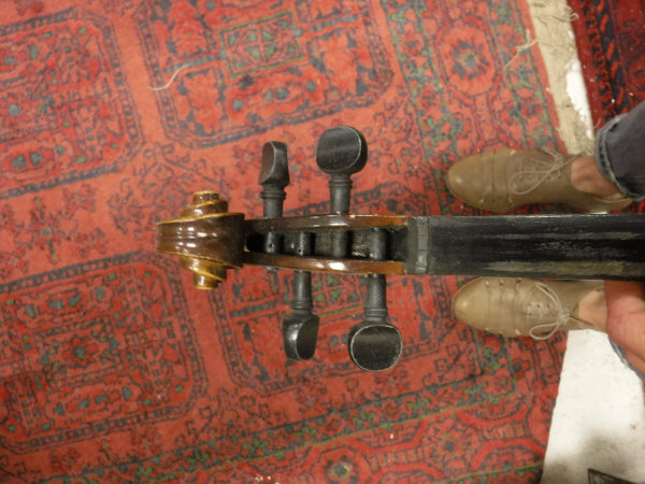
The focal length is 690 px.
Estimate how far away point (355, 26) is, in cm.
42.1
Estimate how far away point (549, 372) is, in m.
0.414
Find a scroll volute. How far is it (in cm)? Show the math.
Position in the image: (204, 239)
Endpoints: (194, 194), (216, 285)
Size in pixels = sqrt((216 - 194)^2 + (285 - 194)^2) = 94 px
True size: about 4.0 cm
Depth = focal length * true size / size in pixels = 690 * 4.0 / 94 = 29.4 cm
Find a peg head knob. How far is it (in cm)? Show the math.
Position in the image: (375, 345)
Endpoints: (347, 344), (402, 347)
Size in pixels = sqrt((402 - 347)^2 + (347 - 344)^2) = 55 px
True size: about 2.3 cm
Depth = focal length * true size / size in pixels = 690 * 2.3 / 55 = 28.9 cm
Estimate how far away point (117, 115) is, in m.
0.427
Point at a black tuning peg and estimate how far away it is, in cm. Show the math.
Position in the image: (375, 323)
Endpoints: (374, 370), (378, 229)
Size in pixels = sqrt((378 - 374)^2 + (370 - 229)^2) = 141 px
True size: about 6.0 cm
Depth = focal length * true size / size in pixels = 690 * 6.0 / 141 = 29.4 cm
